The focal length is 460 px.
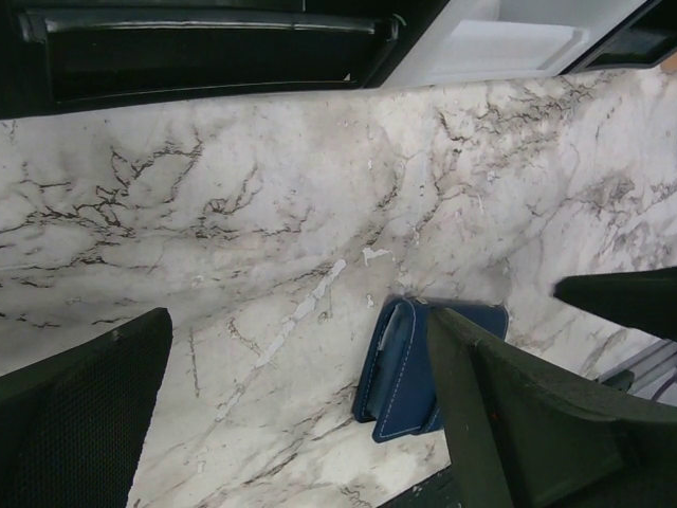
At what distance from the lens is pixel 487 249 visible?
29.6 centimetres

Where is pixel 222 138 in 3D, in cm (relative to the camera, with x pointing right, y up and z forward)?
(-4.2, 4.2, 16.4)

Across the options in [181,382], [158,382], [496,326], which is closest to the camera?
[158,382]

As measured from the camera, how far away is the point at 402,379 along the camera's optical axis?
236mm

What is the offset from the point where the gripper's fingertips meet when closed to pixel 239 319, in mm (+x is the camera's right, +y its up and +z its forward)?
(-28, -7, 41)

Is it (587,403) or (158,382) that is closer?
(587,403)

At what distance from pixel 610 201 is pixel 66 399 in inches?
17.00

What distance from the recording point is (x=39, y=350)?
14.4 centimetres

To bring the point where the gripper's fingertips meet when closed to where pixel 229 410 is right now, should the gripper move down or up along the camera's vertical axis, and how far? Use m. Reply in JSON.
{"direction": "down", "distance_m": 0.048}

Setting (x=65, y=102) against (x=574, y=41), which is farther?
(x=574, y=41)

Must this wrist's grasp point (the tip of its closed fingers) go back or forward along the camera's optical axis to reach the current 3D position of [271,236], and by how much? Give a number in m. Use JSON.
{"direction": "forward", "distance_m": 0.040}

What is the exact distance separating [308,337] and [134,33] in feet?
0.49

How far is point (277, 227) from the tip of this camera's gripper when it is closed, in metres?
0.05

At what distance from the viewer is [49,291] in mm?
141

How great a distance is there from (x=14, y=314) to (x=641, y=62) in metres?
0.34

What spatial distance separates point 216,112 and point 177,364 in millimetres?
97

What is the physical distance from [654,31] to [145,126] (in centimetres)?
27.0

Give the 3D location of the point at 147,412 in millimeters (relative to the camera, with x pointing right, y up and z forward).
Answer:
(-53, -44, 124)

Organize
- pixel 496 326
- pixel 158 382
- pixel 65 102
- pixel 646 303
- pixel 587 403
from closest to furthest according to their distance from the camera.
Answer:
pixel 587 403 < pixel 65 102 < pixel 158 382 < pixel 646 303 < pixel 496 326

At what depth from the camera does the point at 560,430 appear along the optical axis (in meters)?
0.07

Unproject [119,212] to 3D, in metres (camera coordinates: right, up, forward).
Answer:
(-0.073, 0.014, 0.148)

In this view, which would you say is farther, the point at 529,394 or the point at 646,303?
the point at 646,303

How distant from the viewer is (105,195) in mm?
144

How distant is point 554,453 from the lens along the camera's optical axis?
72 mm

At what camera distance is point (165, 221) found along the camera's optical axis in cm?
15.9

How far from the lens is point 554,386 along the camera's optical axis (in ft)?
0.27

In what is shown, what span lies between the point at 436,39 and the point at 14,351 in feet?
0.55
